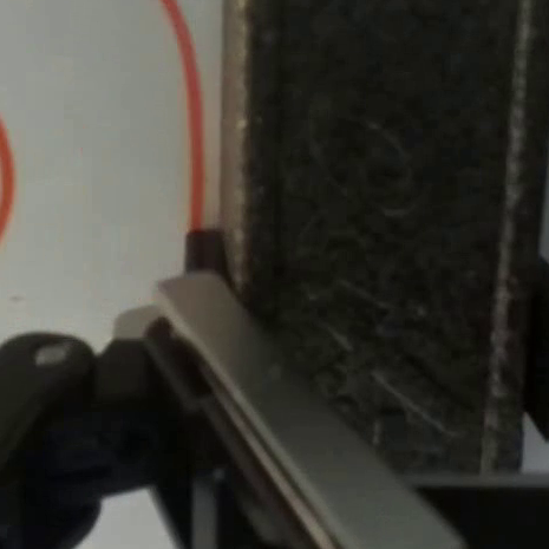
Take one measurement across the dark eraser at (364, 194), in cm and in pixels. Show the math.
Actual size ≈ 5.0 cm
Edges: (221, 191), (542, 199)
Apparent size = √((542 - 221)² + (199 - 191)²) = 321 px
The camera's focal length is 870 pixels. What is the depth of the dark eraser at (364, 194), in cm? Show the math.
Distance from the camera = focal length · actual size / apparent size = 870 · 5.0 / 321 = 13.6 cm
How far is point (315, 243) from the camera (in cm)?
13.4
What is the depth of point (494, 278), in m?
0.14
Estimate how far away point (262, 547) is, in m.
0.09
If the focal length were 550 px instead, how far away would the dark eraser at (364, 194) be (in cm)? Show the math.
Distance from the camera = focal length · actual size / apparent size = 550 · 5.0 / 321 = 8.6 cm
